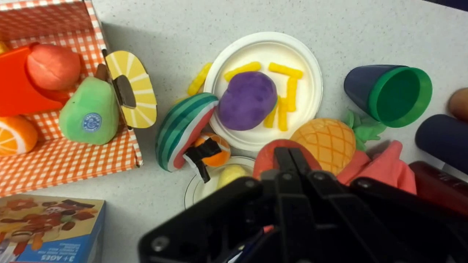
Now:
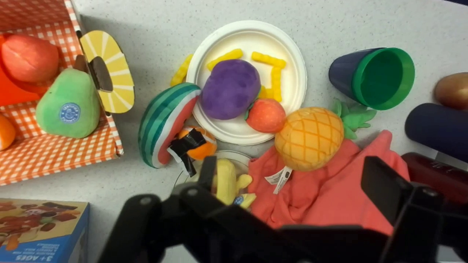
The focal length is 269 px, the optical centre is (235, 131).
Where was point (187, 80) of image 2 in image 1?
[205, 90]
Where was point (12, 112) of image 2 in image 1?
[34, 115]
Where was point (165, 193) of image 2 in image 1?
[178, 193]
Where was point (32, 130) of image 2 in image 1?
[53, 133]
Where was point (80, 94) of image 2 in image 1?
[102, 105]
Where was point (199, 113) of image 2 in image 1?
[215, 122]
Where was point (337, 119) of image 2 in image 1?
[350, 131]
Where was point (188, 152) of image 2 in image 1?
[203, 160]
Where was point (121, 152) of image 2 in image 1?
[141, 163]
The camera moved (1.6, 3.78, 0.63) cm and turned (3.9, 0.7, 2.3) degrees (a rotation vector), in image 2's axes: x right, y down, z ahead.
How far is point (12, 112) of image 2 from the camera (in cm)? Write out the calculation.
Same point in image 1: (34, 115)
Lens distortion: small
Without the rotation = (34, 115) rotated by (-3.9, -0.7, -2.3) degrees = (29, 141)
Shift in y = 141 - 112 = 29 px
Pixels from centre = 141 - 131 = 10 px
Depth = (focal length × move down - pixels from centre × move ahead) / shift = (269 × 3.78 - 10 × 0.63) / 29 = (1016.82 - 6.3) / 29 = 1010.52 / 29 = 34.8 cm
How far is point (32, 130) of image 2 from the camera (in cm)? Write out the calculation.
Same point in image 1: (53, 133)
Lens distortion: small
Without the rotation = (53, 133) rotated by (-3.9, -0.7, -2.3) degrees = (48, 159)
Shift in y = 159 - 130 = 29 px
Pixels from centre = 159 - 131 = 28 px
Depth = (focal length × move down - pixels from centre × move ahead) / shift = (269 × 3.78 - 28 × 0.63) / 29 = (1016.82 - 17.64) / 29 = 999.18 / 29 = 34.5 cm
